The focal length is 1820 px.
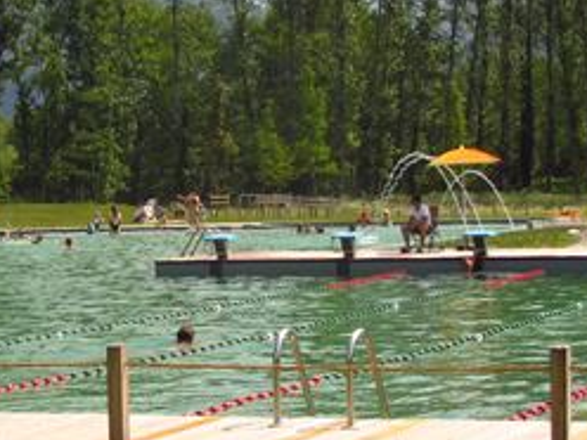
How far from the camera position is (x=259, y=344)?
72.7 ft

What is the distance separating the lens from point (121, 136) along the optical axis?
75198 millimetres

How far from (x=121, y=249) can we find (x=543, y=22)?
33.0m

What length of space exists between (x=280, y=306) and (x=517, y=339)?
5700mm

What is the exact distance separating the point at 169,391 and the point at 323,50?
55.8 meters

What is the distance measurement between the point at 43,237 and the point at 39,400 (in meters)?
32.9

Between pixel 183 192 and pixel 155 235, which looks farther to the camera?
pixel 183 192

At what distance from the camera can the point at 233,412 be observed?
49.5 ft

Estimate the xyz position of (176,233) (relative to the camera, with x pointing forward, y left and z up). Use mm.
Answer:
(51033, 3287, -367)

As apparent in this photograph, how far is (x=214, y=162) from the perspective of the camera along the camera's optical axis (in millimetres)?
70754

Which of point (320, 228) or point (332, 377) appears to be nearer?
point (332, 377)

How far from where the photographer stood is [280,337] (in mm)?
12706

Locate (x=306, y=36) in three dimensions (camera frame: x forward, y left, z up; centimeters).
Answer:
(7151, -51, 720)

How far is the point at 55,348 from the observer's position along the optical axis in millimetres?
22276

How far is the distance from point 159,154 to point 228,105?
365cm

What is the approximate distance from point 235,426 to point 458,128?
189 feet

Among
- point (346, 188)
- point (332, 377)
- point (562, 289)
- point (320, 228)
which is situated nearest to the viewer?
point (332, 377)

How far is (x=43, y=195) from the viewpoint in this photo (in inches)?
2869

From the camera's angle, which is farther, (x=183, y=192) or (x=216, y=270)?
(x=183, y=192)

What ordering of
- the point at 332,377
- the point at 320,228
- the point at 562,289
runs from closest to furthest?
1. the point at 332,377
2. the point at 562,289
3. the point at 320,228

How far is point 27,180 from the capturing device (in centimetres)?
7723

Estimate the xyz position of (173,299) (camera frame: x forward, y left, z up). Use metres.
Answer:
(28.90, 1.90, -1.26)

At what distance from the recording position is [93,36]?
78586mm
